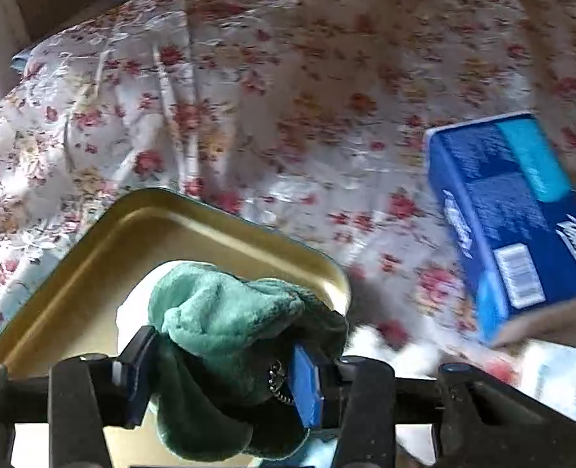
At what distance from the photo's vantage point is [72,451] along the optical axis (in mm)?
58

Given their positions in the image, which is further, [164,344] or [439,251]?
[439,251]

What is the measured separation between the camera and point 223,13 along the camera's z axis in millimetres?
437

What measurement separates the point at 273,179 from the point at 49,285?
20.0cm

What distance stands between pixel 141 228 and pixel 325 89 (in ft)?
0.669

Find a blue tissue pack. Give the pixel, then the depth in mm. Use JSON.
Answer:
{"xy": [520, 222], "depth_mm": 285}

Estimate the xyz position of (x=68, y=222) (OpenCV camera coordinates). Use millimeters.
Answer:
(-194, -10, 395)

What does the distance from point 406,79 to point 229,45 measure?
183 millimetres

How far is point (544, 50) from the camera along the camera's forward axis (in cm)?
47.4

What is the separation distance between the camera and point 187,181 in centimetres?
38.8

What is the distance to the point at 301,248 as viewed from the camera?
33.4cm

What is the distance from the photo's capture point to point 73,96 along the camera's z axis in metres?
0.383

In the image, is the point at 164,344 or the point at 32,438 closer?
the point at 164,344

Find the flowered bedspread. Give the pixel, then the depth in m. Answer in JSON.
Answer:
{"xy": [341, 68], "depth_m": 0.432}

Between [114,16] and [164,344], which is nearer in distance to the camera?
[164,344]

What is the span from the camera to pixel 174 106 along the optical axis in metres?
0.376

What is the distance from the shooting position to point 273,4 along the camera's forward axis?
446 millimetres

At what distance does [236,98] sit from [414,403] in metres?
0.336

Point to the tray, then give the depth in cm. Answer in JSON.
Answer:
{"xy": [110, 248], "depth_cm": 36.3}

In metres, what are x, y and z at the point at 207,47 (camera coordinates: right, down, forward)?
(-0.069, -0.167, 0.401)
